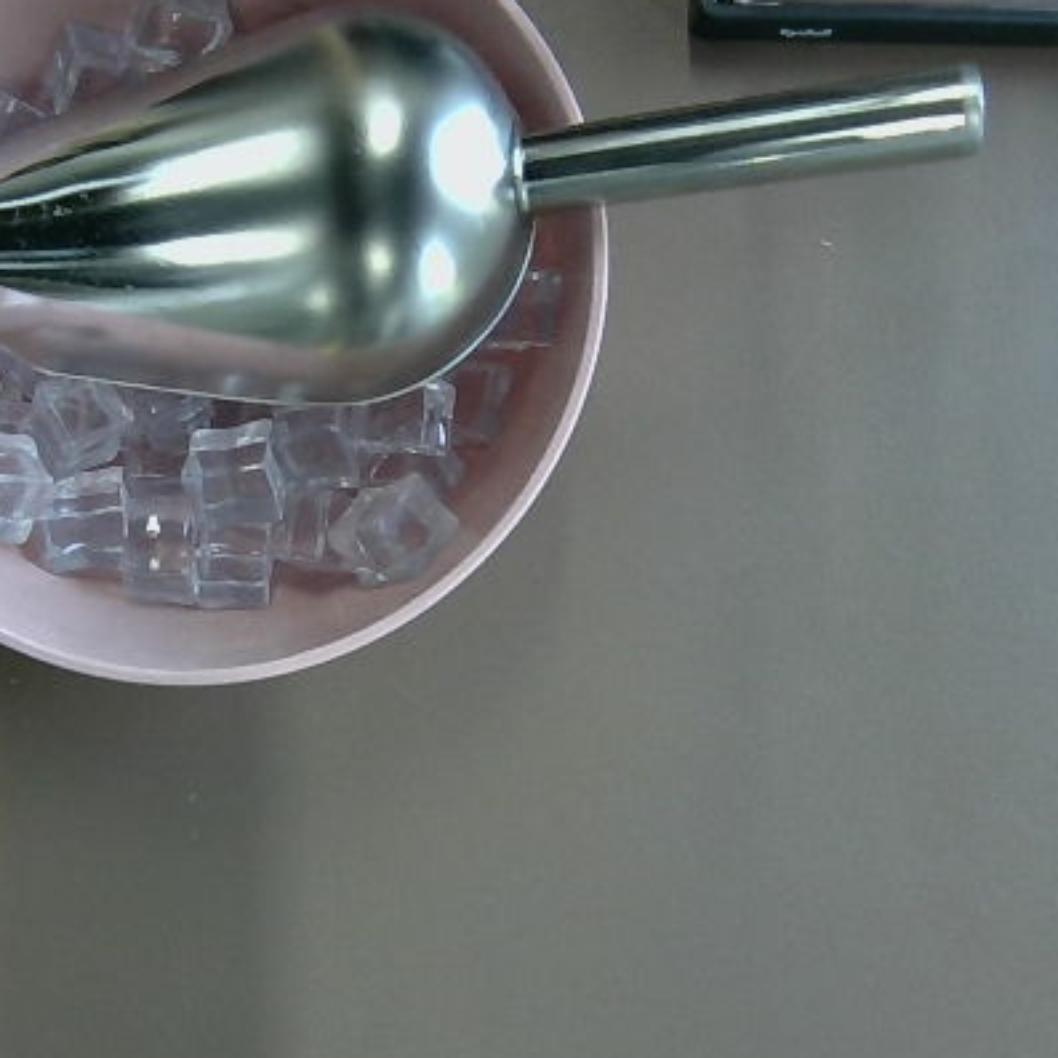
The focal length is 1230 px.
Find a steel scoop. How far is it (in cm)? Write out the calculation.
Pixel: (294, 225)
Endpoints: (390, 14), (508, 296)
Size in the image = √((508 - 390)² + (296 - 14)²) = 306 px
Real size ≈ 7.0 cm
Depth = focal length · real size / size in the image = 1230 · 7.0 / 306 = 28.1 cm
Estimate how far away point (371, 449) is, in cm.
32.6
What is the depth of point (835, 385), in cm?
38.3
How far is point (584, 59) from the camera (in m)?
0.391
